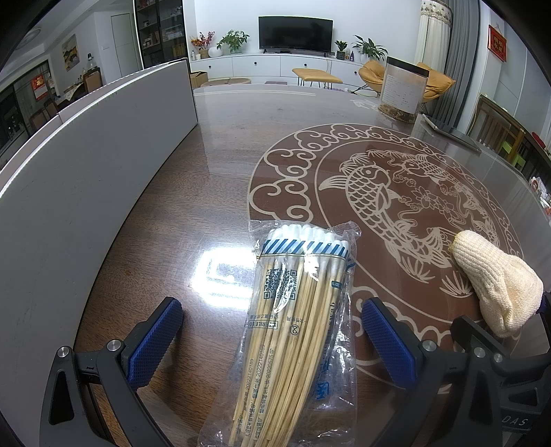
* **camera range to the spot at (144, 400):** 6.5 cm
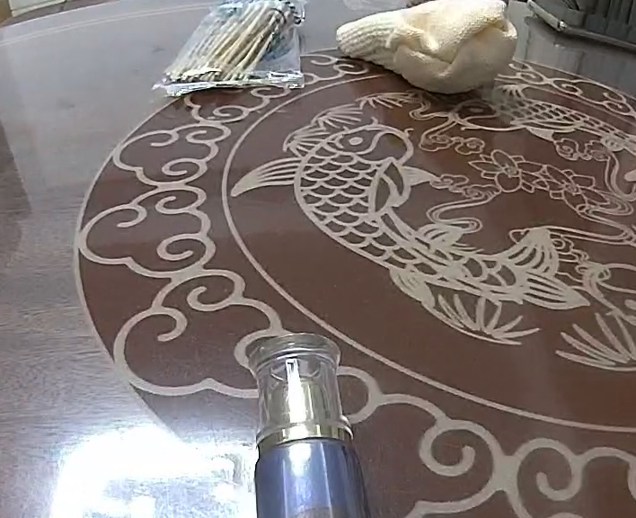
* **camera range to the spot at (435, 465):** 11.3 cm
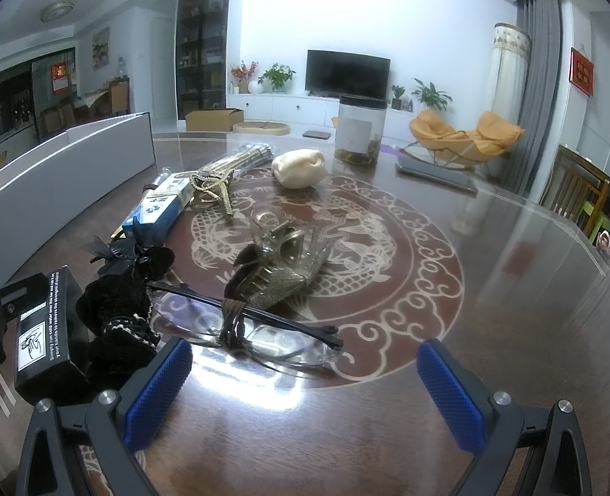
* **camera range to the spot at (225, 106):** 313.0 cm
